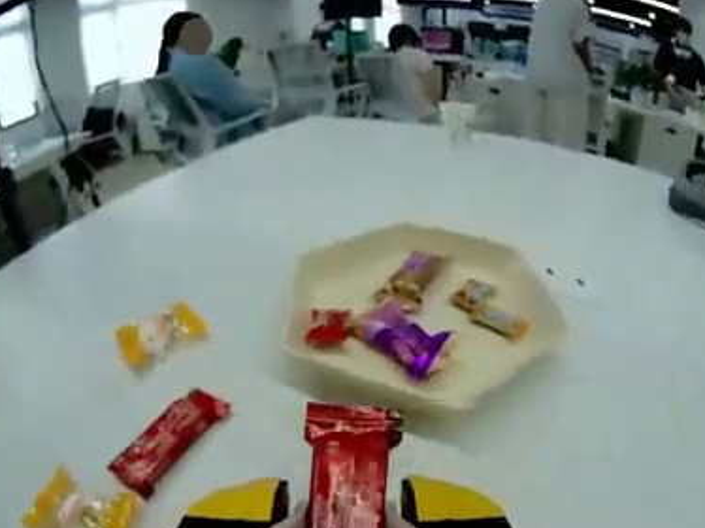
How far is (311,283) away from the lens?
0.33 meters

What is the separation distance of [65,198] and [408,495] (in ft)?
8.49

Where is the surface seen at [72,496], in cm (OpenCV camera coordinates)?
(-16.0, 12.9, 15.7)

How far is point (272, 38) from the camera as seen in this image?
5.68m

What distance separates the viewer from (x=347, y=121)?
3.290 feet

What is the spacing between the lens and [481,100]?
2.32 m

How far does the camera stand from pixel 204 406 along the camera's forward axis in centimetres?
22.9

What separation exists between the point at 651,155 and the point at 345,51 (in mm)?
2756

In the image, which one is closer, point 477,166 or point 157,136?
point 477,166

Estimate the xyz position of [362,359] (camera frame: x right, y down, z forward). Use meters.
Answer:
(0.007, 0.064, 0.264)

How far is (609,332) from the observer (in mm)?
283

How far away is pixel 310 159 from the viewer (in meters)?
0.70

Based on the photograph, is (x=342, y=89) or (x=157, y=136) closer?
(x=342, y=89)

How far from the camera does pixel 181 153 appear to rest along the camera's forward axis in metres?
1.92

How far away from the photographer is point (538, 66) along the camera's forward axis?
1784 mm

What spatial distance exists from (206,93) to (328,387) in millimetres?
1677

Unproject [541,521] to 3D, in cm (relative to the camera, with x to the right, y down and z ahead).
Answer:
(10.2, 13.4, 16.2)

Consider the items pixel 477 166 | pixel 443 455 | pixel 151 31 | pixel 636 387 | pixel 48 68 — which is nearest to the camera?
pixel 443 455

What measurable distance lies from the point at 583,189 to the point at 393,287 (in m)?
0.45

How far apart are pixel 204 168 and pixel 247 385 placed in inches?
22.41

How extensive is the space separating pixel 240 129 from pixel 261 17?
5.02m

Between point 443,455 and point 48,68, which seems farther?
point 48,68

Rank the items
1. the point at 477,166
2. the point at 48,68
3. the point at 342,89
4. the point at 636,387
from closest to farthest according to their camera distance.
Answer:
the point at 636,387 < the point at 477,166 < the point at 342,89 < the point at 48,68
